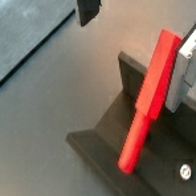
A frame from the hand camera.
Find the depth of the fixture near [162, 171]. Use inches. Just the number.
7.5
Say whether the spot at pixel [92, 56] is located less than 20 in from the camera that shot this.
yep
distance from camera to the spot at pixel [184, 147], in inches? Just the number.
7.7
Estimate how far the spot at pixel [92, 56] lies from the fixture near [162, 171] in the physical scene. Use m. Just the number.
0.154
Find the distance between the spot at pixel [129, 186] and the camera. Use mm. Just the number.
172
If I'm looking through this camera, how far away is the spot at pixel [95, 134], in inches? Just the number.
8.7
